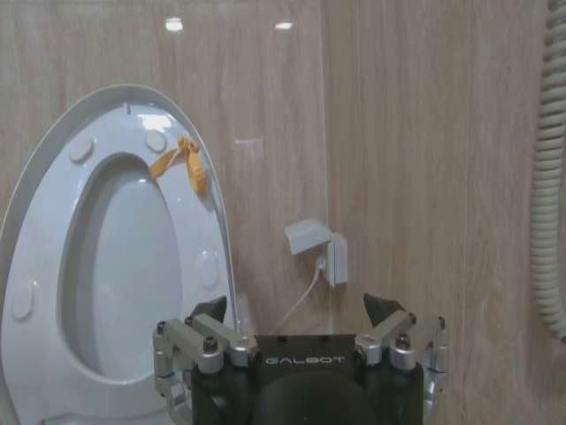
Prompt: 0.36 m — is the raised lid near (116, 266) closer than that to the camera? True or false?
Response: false

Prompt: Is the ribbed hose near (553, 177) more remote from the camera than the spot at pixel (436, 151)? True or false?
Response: false

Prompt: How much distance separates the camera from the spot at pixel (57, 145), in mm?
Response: Maybe 543 mm.

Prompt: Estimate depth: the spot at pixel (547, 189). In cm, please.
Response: Approximately 26.3 cm.

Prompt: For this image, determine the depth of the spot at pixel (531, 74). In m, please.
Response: About 0.273 m.

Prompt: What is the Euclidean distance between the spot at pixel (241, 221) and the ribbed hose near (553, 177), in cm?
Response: Roughly 67.7 cm.

